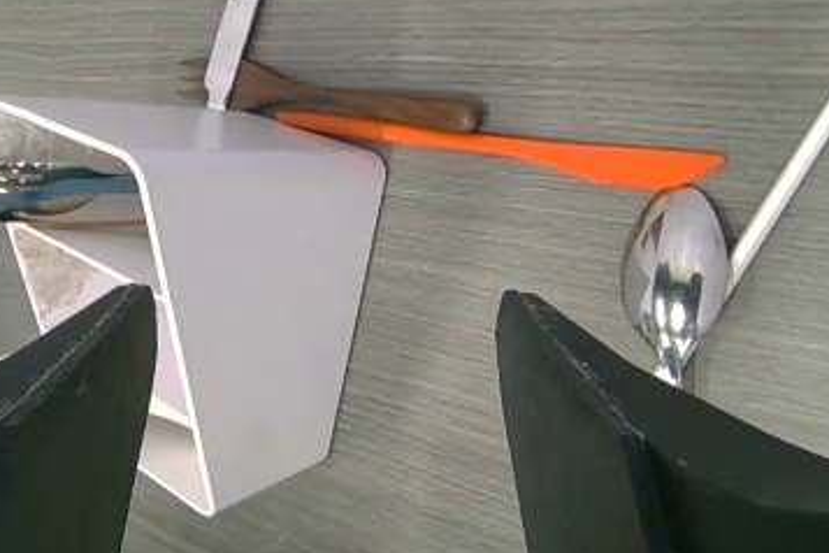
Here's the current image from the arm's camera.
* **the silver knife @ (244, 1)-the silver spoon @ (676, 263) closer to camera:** the silver spoon
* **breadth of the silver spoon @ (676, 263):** 3 cm
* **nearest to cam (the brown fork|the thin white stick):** the thin white stick
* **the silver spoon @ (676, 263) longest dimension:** 5 cm
